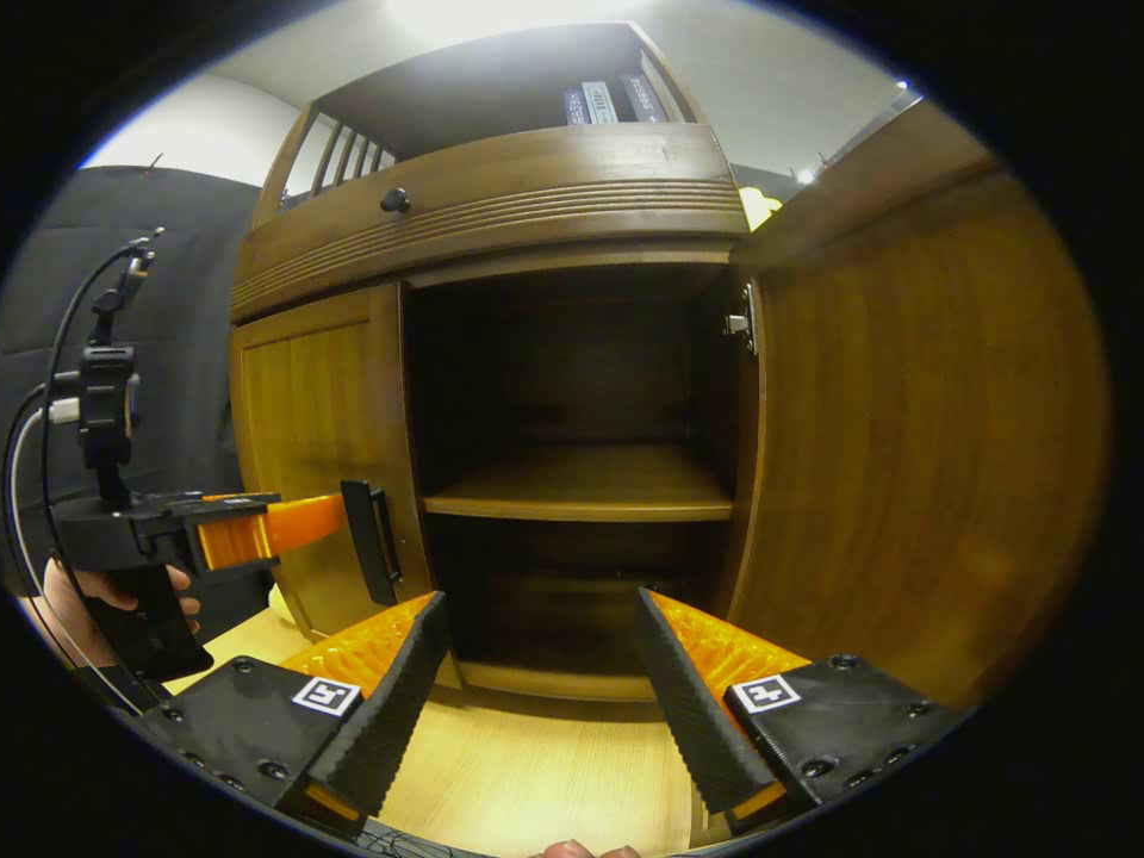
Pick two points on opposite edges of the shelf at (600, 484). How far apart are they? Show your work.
Actual size: about 24.4 cm
Edges: (445, 489), (710, 482)
Size in pixels = sqrt((710 - 445)^2 + (489 - 482)^2) = 265 px
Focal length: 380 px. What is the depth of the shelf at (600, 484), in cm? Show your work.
Distance = focal length * actual size / size in pixels = 380 * 24.4 / 265 = 35.0 cm
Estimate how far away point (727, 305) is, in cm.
26.4
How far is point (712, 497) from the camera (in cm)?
28.5
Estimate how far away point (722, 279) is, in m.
0.263
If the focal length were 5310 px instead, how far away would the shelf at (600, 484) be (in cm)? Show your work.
Distance = focal length * actual size / size in pixels = 5310 * 24.4 / 265 = 488.9 cm
